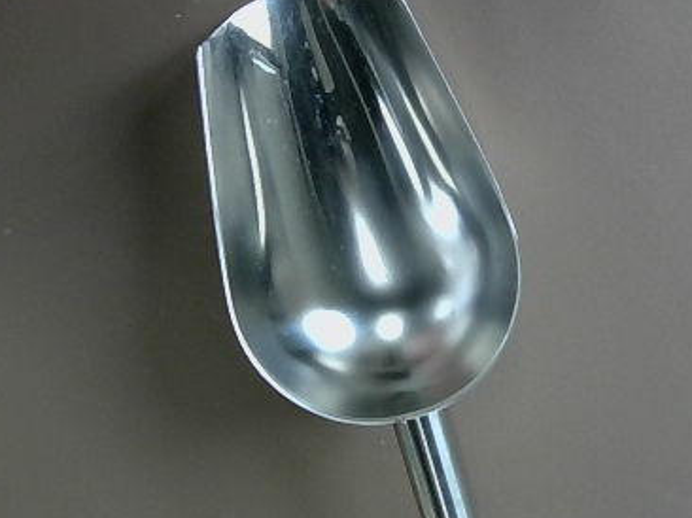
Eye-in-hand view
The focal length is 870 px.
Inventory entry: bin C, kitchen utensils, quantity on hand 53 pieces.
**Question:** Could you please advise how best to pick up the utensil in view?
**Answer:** Grip it firmly by the handle.

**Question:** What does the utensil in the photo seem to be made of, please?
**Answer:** It seems to be made of polished metal, probably stainless steel.

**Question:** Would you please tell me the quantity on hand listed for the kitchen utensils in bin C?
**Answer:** The quantity on hand is 53 pieces.

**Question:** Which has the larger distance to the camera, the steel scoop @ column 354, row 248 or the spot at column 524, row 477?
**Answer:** the spot at column 524, row 477

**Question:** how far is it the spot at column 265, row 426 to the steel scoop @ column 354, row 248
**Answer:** 89 mm

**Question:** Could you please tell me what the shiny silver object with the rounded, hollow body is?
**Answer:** It is a scoop with a handle.

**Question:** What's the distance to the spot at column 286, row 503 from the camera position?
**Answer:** 356 mm

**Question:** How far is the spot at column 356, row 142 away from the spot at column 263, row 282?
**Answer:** 56 mm

